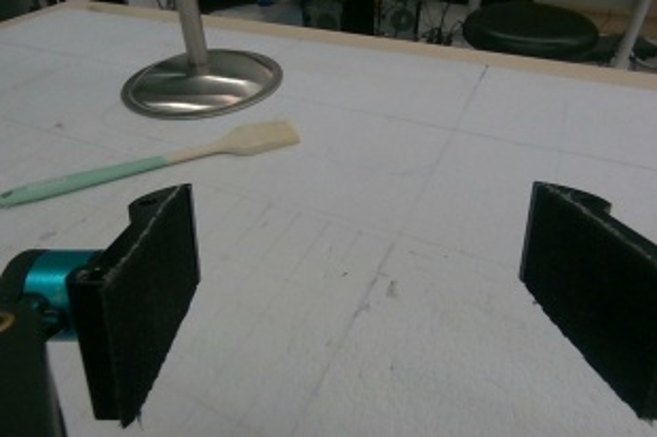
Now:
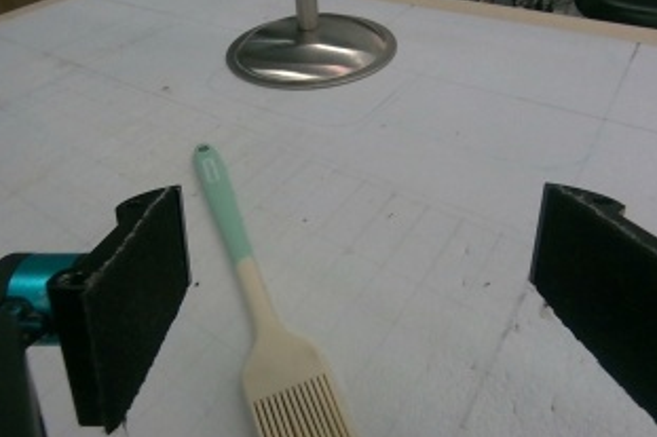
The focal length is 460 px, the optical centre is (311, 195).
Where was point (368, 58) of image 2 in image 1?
[255, 87]
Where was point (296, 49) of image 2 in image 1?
[188, 82]
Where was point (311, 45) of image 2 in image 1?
[202, 77]
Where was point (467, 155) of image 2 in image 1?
[337, 167]
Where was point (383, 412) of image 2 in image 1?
[247, 392]
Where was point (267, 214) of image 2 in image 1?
hidden
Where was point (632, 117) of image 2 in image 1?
[476, 126]
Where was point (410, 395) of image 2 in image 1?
[272, 374]
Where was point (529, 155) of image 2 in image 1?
[389, 163]
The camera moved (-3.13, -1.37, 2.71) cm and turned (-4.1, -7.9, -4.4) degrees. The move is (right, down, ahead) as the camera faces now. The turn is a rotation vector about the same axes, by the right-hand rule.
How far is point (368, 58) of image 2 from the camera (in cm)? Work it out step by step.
Match in image 1: (255, 87)
Lens distortion: small
Without the rotation = (255, 87) rotated by (4.1, 7.9, 4.4) degrees = (328, 51)
Parallax in x = 328 - 368 = -40 px
Pixels from centre = 328 - 311 = 17 px
Depth = (focal length * move right - pixels from centre * move ahead) / parallax = (460 * (-3.13) - 17 * 2.71) / (-40) = (-1439.8 - 46.07) / (-40) = -1485.87 / (-40) = 37.1 cm
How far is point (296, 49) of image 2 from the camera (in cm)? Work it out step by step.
Match in image 1: (188, 82)
Lens distortion: small
Without the rotation = (188, 82) rotated by (4.1, 7.9, 4.4) degrees = (262, 43)
Parallax in x = 262 - 296 = -34 px
Pixels from centre = 262 - 311 = -49 px
Depth = (focal length * move right - pixels from centre * move ahead) / parallax = (460 * (-3.13) - (-49) * 2.71) / (-34) = (-1439.8 - (-132.79)) / (-34) = -1307.01 / (-34) = 38.4 cm
